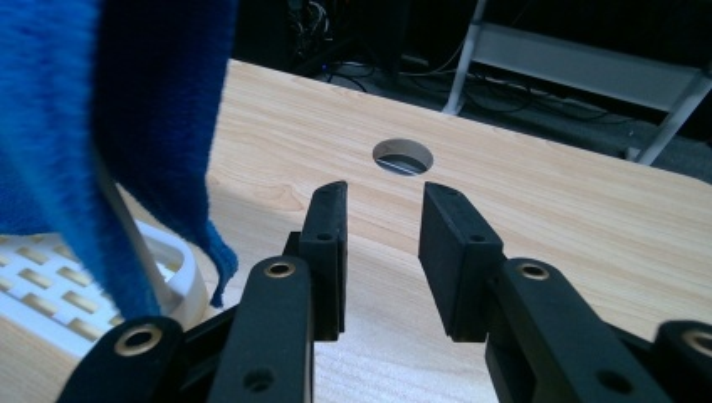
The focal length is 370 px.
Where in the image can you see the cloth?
(126, 126)

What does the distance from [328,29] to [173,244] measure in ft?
5.601

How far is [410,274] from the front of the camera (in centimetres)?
21.7

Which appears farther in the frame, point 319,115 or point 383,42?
point 383,42

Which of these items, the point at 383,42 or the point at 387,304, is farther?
the point at 383,42

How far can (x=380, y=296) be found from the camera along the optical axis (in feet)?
0.672

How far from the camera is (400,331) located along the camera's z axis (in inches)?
7.48

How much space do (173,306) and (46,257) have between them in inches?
3.56

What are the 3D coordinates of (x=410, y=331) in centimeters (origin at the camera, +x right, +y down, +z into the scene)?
(2.9, 6.8, 19.0)

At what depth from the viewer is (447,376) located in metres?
0.175

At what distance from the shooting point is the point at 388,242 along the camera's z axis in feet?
0.765

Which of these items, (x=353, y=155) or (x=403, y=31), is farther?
(x=403, y=31)

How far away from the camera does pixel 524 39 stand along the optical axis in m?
1.295

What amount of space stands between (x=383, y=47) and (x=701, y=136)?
143.6 cm

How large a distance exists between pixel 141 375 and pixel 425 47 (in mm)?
1951

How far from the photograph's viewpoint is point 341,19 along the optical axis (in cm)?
176.6

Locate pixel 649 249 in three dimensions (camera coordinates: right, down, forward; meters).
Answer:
(0.196, 0.032, 0.242)

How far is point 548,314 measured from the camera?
0.194 feet
